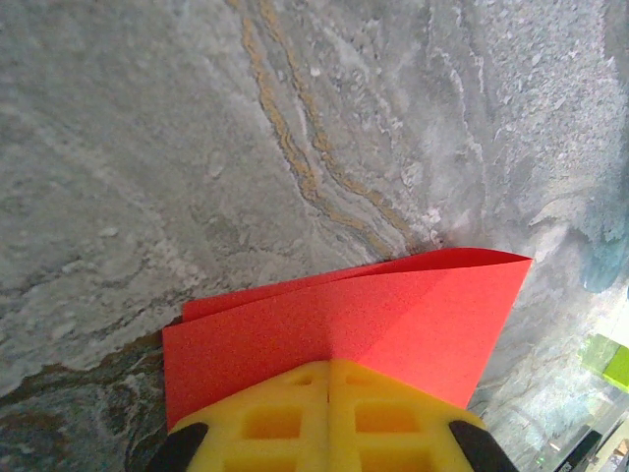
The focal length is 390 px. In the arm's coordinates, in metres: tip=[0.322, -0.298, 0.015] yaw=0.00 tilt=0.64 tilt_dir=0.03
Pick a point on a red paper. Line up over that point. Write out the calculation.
Red paper: at (420, 319)
Going straight down, the gripper lands at: (322, 379)
Gap right in the picture ≈ 0.027 m
Gap up in the picture ≈ 0.009 m
Picture right, in the arm's axes = (cos(yaw), sin(yaw)) = (cos(0.00), sin(0.00)) = (1.000, 0.000)
Picture up, in the arm's axes = (-sin(yaw), cos(yaw)) = (0.000, 1.000)
Move = gap right × picture right + gap up × picture up = 0.027 × (1.000, 0.000) + 0.009 × (0.000, 1.000) = (0.027, 0.009) m
Goal = tip + move = (0.322, -0.298) + (0.027, 0.009) = (0.349, -0.289) m
Distance to move = √(0.027² + 0.009²) = 0.028 m
Lined up before moving (within 0.02 m)? 0.028 ≥ 0.02, so no
